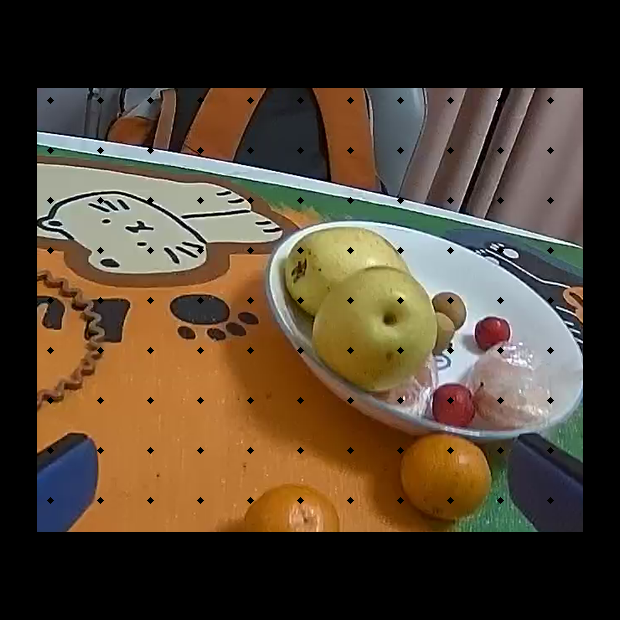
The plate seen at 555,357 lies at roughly 38.5 cm from the camera.
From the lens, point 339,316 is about 29.1 cm away.
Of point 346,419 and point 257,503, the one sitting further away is point 346,419.
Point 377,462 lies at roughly 31.6 cm from the camera.
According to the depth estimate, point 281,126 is 79.0 cm from the camera.
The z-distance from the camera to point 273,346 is 37.1 cm.
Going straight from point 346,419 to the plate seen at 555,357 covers 15.1 cm.
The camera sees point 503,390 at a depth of 32.4 cm.
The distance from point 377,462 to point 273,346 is 9.8 cm.
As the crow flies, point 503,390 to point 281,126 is 56.3 cm.
